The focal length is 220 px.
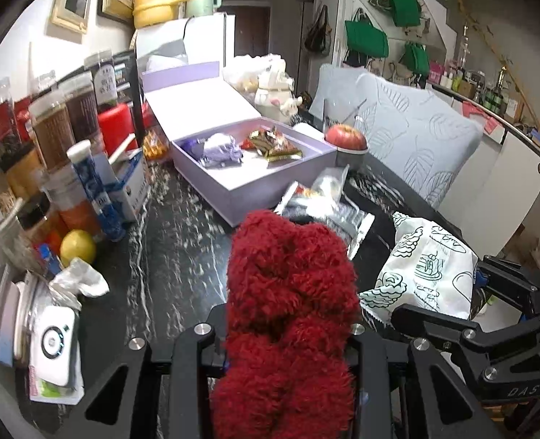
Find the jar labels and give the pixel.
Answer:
[60,129]

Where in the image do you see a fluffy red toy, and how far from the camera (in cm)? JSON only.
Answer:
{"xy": [289, 310], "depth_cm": 6.4}

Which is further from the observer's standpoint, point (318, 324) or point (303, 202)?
point (303, 202)

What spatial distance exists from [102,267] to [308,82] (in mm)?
2813

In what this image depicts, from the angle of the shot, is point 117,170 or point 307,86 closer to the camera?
point 117,170

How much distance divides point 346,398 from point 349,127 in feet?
1.40

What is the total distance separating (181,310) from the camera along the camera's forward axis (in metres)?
0.20

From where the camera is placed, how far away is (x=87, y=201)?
21.9 centimetres

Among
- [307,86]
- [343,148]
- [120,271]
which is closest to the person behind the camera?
[120,271]

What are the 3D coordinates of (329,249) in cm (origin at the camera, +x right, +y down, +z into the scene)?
(2.2, 1.1, 8.0)

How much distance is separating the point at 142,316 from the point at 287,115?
51.8cm

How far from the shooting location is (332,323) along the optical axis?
64 millimetres

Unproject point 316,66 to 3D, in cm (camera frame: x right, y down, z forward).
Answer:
(50.0, -169.6, 200.6)

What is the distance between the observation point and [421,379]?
44 mm

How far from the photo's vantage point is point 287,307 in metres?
0.06

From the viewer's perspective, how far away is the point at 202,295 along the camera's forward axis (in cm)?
21.6

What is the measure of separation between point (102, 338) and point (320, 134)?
543mm

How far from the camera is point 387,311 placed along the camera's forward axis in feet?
0.34

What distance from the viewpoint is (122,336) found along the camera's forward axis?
0.17m
